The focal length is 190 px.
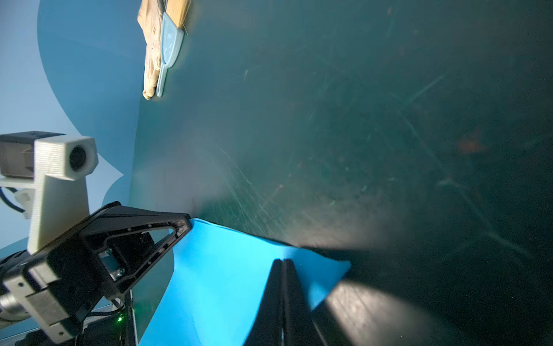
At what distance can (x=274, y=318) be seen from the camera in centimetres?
6.6

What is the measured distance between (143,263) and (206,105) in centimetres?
14.9

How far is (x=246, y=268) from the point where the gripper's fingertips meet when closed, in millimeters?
39

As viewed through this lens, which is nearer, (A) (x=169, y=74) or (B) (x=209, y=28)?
(B) (x=209, y=28)

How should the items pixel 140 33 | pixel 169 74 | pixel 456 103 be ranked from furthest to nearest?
pixel 140 33
pixel 169 74
pixel 456 103

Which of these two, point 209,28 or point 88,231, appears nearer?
point 88,231

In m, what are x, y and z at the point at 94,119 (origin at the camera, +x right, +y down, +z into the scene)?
(-0.520, -0.120, 0.551)

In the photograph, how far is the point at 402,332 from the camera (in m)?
0.064

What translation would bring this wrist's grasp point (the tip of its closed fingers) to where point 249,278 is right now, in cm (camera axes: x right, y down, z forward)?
(-1.7, 1.6, 2.8)

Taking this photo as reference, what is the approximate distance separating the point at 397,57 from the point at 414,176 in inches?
1.62

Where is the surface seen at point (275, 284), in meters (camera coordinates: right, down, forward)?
(0.000, 0.047, 0.081)

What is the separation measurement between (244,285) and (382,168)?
0.356ft

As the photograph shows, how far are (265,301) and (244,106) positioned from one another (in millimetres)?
117

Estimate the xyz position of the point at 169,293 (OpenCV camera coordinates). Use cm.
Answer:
(-11.0, 12.4, 20.0)

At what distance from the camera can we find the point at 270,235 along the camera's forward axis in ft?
0.378

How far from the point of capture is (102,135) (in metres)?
0.570

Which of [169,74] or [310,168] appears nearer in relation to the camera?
[310,168]

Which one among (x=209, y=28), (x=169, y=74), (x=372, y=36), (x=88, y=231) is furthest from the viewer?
(x=169, y=74)

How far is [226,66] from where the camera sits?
0.173 metres

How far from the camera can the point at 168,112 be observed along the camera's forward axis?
31.5 centimetres

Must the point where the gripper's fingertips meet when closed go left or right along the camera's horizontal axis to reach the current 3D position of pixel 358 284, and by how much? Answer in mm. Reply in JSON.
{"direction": "right", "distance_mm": 32}

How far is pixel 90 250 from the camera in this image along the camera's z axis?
0.509 ft

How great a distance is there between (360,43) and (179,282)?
9.40 inches

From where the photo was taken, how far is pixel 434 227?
6.0 cm

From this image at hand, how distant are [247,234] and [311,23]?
0.401ft

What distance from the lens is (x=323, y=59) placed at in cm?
9.6

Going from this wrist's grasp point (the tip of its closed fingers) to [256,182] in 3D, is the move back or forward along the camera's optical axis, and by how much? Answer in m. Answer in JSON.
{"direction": "forward", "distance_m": 0.033}
